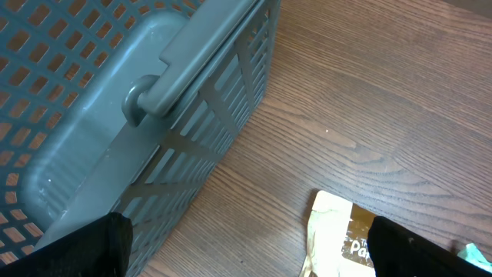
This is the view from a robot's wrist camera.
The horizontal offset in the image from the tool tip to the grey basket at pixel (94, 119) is 9.1 inches left.
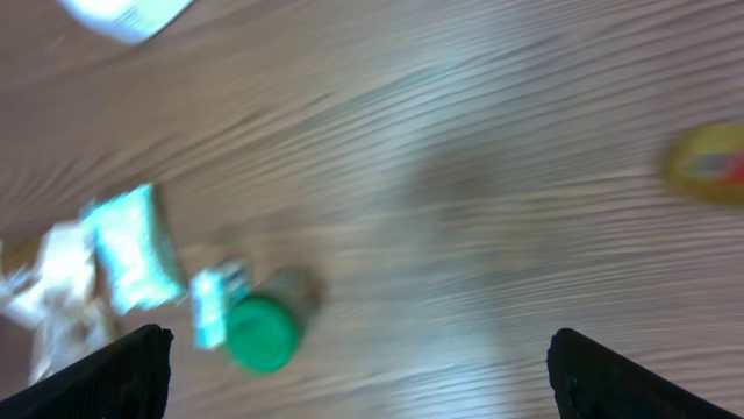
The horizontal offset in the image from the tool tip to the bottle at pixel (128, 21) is 8.9 inches left.
